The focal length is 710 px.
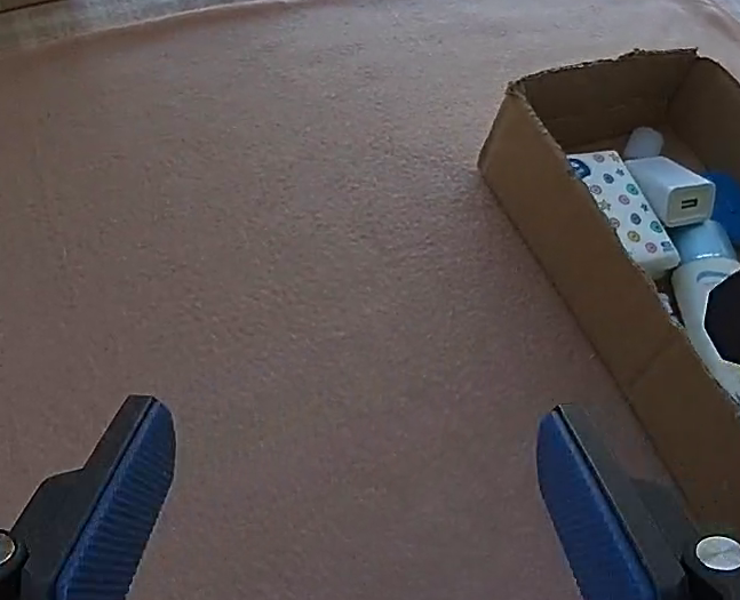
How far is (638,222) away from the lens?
0.340m

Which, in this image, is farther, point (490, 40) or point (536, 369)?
point (490, 40)

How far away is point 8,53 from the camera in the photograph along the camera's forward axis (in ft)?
1.221

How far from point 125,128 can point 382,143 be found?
0.471 ft

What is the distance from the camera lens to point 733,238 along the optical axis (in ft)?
1.232

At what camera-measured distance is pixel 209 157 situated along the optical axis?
0.358 metres

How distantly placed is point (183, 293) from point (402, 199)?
0.412 ft

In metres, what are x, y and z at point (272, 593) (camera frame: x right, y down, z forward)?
(-0.037, 0.114, 0.254)

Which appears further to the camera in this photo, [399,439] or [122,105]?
[122,105]

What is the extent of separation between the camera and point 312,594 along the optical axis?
0.842 ft

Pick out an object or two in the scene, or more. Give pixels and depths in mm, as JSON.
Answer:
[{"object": "cardboard box", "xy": [536, 159], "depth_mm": 329}]

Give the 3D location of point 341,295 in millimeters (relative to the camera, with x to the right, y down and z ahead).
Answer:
(-13, -2, 330)

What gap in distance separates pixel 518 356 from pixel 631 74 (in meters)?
0.187

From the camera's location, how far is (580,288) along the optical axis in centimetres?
33.2

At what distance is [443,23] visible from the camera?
0.457m

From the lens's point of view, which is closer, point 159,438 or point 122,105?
point 159,438

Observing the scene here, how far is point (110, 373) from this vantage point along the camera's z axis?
0.287m

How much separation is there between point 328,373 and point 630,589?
0.238 metres
